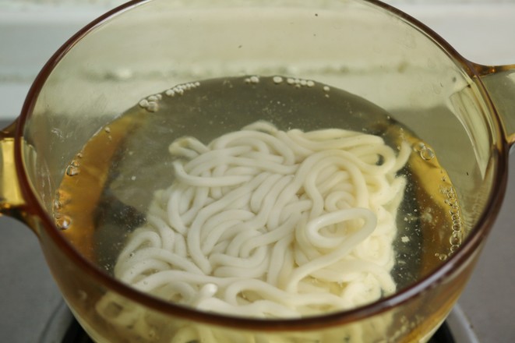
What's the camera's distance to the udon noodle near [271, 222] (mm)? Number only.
431
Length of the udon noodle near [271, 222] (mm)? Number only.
118
